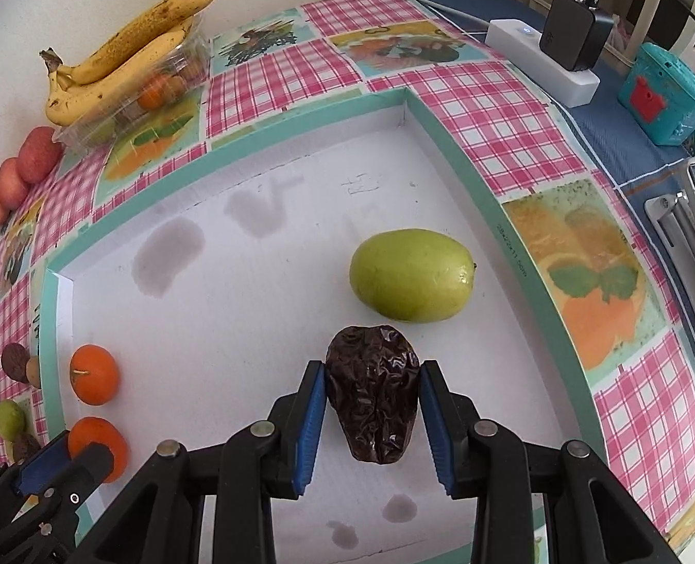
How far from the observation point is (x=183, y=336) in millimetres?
153

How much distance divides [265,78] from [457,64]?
0.513 feet

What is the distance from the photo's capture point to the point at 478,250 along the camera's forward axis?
148mm

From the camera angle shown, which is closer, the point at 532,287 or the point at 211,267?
the point at 532,287

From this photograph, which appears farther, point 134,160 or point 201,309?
point 134,160

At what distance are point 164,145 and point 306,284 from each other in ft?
0.587

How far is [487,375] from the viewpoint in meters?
0.128

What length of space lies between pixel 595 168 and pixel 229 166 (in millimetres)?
244

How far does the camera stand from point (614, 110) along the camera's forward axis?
0.593 ft

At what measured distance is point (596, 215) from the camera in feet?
0.490

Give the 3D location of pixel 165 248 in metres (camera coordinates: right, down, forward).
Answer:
(-0.115, -0.021, 0.174)

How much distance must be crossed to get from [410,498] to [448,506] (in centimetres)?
1.8

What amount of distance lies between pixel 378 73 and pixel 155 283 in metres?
0.210

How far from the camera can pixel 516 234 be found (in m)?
0.120

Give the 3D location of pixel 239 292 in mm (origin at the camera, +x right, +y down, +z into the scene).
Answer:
(-56, 5, 157)

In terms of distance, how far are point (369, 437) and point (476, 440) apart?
4.7cm

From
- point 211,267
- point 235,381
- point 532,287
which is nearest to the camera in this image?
point 532,287

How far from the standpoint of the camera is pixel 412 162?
0.171 meters

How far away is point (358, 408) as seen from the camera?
0.106m

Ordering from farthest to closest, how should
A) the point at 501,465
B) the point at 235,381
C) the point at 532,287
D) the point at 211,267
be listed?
the point at 211,267 > the point at 235,381 > the point at 532,287 > the point at 501,465

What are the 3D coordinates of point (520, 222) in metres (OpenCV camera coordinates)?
(0.095, -0.034, 0.154)

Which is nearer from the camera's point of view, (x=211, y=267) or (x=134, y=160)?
(x=211, y=267)

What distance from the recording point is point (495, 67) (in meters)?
0.192
